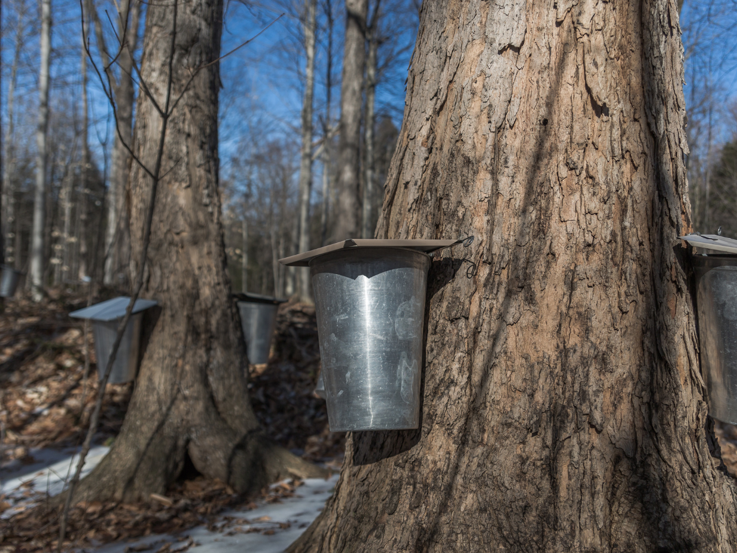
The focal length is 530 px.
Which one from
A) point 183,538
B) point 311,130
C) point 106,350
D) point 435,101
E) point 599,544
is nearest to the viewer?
point 599,544

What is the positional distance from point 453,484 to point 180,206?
117 inches

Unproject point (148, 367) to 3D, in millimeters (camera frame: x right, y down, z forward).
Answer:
(-1513, 629, 3732)

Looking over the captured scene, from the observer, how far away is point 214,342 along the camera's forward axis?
3.88m

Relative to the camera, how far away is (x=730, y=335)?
1.62 m

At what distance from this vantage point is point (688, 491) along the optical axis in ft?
5.20

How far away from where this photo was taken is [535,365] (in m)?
1.62

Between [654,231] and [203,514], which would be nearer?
[654,231]

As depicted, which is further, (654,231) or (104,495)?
(104,495)

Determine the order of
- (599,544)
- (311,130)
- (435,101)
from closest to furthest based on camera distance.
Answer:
(599,544) → (435,101) → (311,130)

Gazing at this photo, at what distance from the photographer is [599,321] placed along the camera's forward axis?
1605 mm

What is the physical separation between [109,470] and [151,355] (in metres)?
0.76

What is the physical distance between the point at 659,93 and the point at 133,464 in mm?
3563

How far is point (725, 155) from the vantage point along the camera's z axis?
18922 mm

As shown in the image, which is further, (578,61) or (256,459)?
(256,459)

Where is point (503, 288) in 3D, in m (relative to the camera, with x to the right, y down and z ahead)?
(0.43, 0.04, 1.67)

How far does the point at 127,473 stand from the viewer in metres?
3.46

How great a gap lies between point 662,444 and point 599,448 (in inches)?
8.6

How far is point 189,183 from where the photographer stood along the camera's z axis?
3.89m

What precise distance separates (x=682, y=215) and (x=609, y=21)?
704 mm

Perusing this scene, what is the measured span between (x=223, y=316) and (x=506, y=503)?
281cm

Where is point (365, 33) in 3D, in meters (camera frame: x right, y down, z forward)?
(-0.04, -4.64, 10.10)

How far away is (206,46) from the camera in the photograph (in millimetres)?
4029
